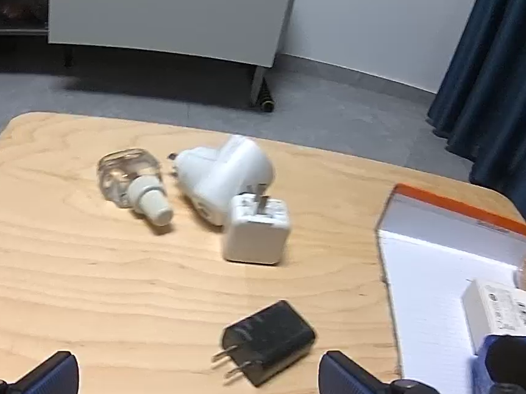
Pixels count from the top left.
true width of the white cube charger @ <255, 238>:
4.2 centimetres
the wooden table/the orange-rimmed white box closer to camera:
The wooden table
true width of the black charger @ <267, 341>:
4.7 centimetres
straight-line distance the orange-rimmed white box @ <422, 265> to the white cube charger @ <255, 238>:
14.5 centimetres
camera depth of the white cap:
30.9 centimetres
